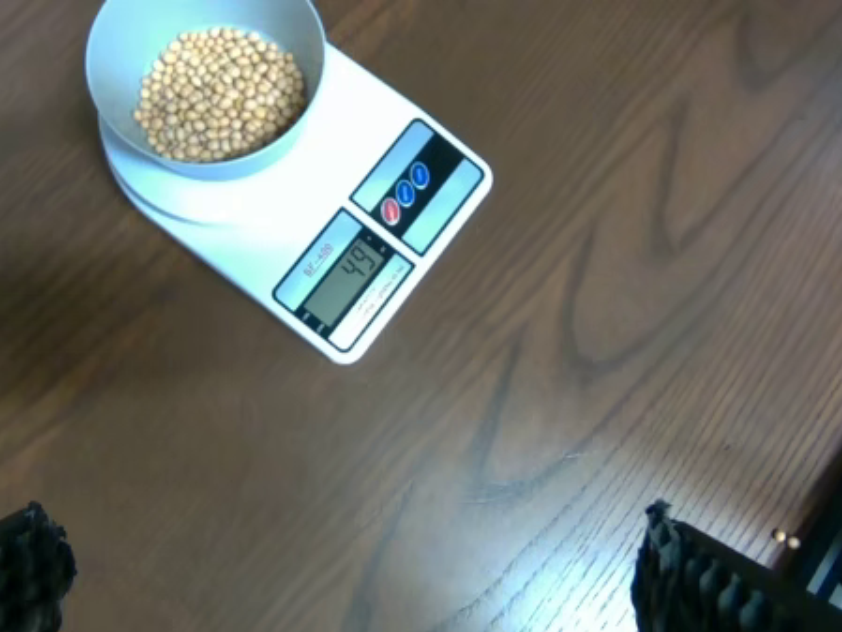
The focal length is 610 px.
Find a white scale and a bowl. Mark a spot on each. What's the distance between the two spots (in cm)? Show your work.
White scale: pixel (325, 231), depth ≈ 35.4 cm
Bowl: pixel (147, 34), depth ≈ 33.0 cm
Difference in the image plane ≈ 14.1 cm
Depth difference = 35.4 - 33.0 = 2.4 cm
Straight-line distance = √(difference in the image plane² + depth difference²) = √(14.1² + 2.4²) = 14.3 cm
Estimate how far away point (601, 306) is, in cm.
37.7
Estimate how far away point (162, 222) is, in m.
0.355
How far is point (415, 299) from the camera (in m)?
0.372
